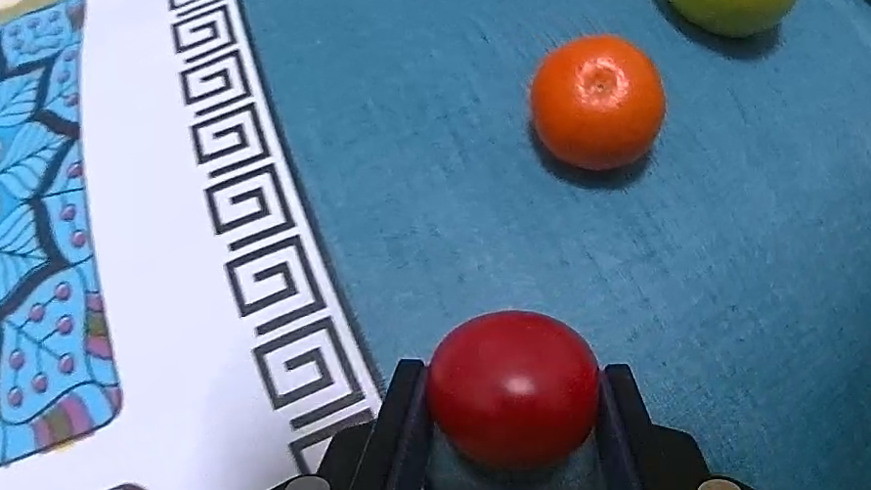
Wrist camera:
If one arm comes in from the left edge of the photo and another from the right, which arm is nearer to the small mandarin at pixel column 595, row 103, left or right?
right
If the small mandarin at pixel column 595, row 103 gets picked up only if it is not farther from the camera than the small red fruit at pixel column 512, row 388, does the small mandarin at pixel column 595, row 103 get picked up?
no
